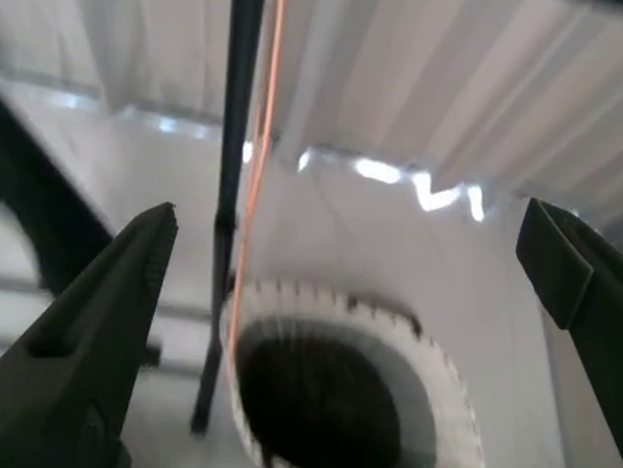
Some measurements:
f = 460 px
**Who is nearer to the camera, pixel (267, 335) or pixel (473, 402)?**
pixel (267, 335)

**If I'm looking through this camera, how far away is pixel (279, 232)? In feet, please.**
4.4

**camera to pixel (106, 90) distance pls
In feet, please.**
4.3

**What's the 3D distance pixel (187, 138) to pixel (279, 232)? In feet, please.**
1.4

**depth of pixel (55, 69)
In feet, please.**
4.4

